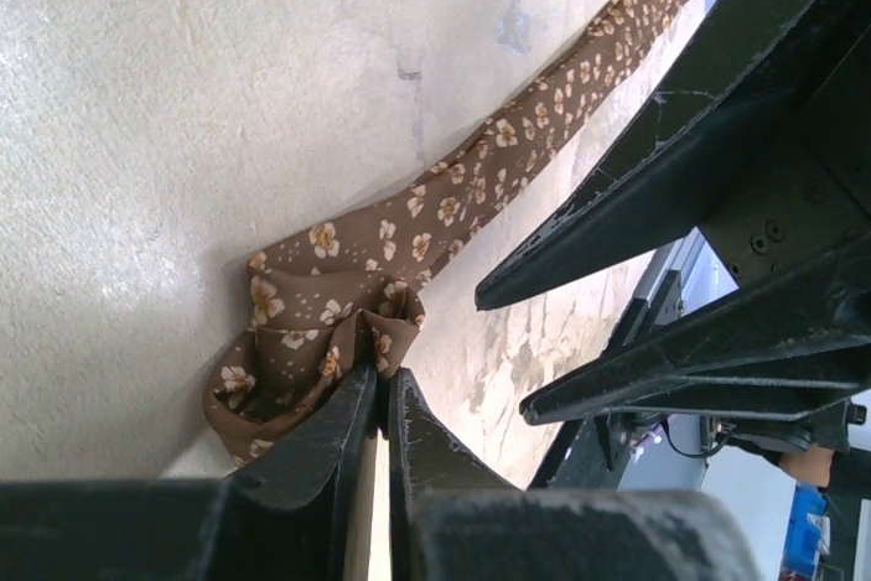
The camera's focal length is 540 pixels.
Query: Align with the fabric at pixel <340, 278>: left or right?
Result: left
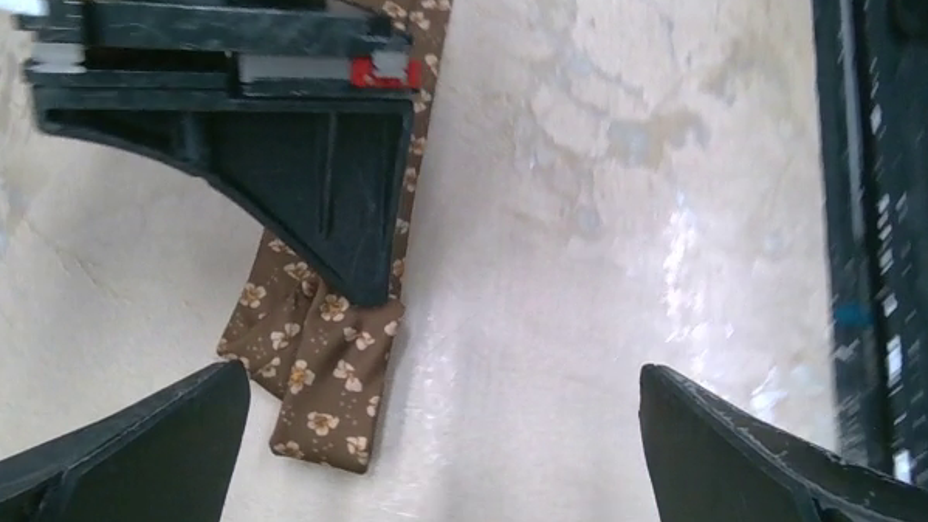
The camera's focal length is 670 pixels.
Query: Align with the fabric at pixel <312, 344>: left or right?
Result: left
